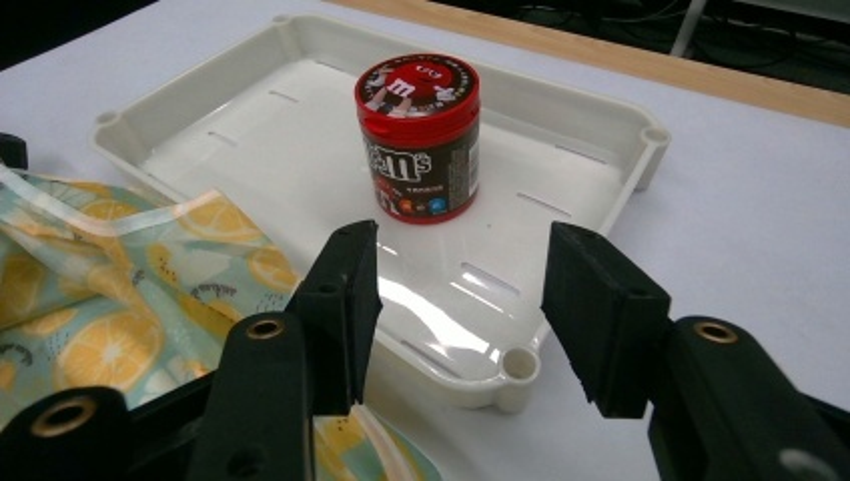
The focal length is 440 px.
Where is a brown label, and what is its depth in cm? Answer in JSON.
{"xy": [423, 173], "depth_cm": 22.7}
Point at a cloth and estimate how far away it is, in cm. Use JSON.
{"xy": [129, 291], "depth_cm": 21.4}
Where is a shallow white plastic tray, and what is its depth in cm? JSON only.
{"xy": [602, 189], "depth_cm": 26.7}
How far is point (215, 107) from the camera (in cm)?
35.1
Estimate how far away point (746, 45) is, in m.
1.59
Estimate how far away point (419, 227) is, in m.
0.26
